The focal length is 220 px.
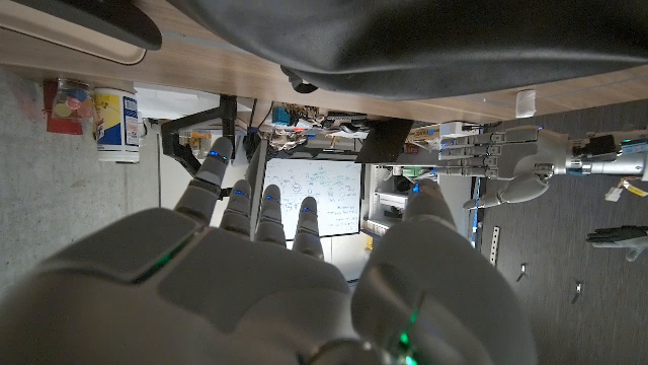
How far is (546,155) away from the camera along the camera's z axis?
15.43 inches

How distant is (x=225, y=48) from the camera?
37.3 cm

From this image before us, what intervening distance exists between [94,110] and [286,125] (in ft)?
2.005

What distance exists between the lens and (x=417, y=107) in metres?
0.697

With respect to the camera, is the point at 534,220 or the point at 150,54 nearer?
the point at 150,54

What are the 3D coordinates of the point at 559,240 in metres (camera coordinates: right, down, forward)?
(1.587, 0.318, 1.540)

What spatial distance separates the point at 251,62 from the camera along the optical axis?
1.386ft

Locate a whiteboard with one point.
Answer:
(326, 198)

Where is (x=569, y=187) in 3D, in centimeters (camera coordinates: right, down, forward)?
(161.9, -2.1, 150.6)

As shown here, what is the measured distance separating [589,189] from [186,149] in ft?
7.389

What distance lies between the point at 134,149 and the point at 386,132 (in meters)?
0.961

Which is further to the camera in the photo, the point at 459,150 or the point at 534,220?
the point at 534,220

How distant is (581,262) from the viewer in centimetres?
144.9

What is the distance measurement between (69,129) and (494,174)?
1200 millimetres

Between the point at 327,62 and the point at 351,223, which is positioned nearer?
the point at 327,62

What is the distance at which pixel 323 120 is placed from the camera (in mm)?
1057

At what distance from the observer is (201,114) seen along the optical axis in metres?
0.693

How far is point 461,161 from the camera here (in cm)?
50.3
